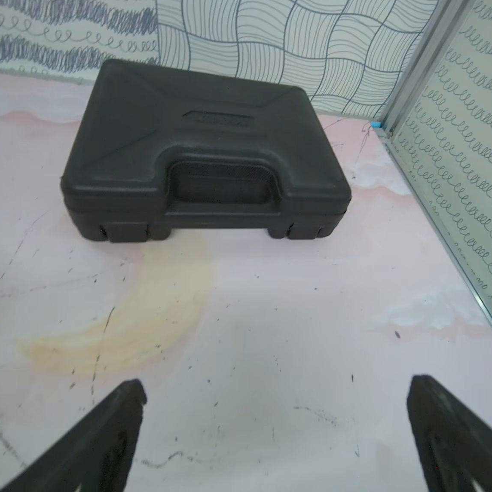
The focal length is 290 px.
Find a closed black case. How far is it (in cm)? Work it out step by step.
Location: (205, 154)
Endpoints: (71, 151), (332, 151)
Apparent size = 332 − 71 = 261 px
True size ≈ 23.3 cm
Distance from the camera = focal length × true size ÷ apparent size = 290 × 23.3 ÷ 261 = 25.9 cm
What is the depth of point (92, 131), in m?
0.238
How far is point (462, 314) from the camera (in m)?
0.292
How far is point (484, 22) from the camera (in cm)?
38.6
